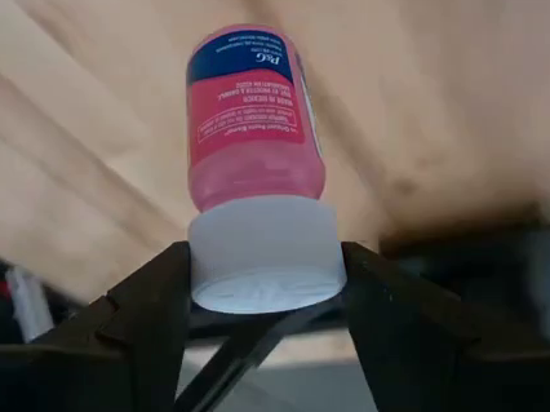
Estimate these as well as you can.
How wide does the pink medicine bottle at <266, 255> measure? about 0.034 m
